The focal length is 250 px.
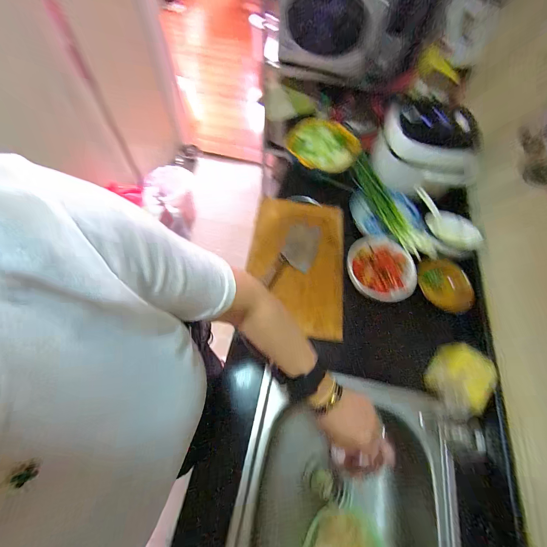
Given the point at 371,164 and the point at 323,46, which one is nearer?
the point at 371,164

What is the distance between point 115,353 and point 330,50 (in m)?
1.164

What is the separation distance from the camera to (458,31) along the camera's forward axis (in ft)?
2.839

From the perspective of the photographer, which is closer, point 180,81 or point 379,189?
point 379,189

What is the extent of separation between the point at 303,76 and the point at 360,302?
94.4 cm

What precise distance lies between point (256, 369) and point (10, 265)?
0.511m

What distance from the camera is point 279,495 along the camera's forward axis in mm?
548

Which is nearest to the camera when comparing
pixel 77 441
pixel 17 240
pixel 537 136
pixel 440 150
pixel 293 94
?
pixel 17 240

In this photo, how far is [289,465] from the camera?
593 mm

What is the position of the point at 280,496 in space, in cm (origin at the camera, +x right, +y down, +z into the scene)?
(1.6, 48.6, 54.7)

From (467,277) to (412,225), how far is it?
0.174m

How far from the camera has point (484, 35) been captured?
0.869 metres

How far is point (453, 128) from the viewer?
571 millimetres

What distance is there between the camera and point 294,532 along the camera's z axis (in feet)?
1.625

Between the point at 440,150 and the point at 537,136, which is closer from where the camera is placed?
the point at 537,136

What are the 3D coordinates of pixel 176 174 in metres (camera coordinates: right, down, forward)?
(-0.539, -0.548, 1.389)

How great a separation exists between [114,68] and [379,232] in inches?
57.12

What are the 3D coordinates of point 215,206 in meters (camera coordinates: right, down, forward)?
(-0.366, -0.423, 1.589)

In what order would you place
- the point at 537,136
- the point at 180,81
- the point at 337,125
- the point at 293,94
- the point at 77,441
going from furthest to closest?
the point at 180,81 → the point at 293,94 → the point at 337,125 → the point at 537,136 → the point at 77,441

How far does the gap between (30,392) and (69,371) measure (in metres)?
0.020

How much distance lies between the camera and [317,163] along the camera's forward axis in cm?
73.6

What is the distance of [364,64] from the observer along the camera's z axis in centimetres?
91.6

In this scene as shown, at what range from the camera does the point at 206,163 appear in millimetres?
1803
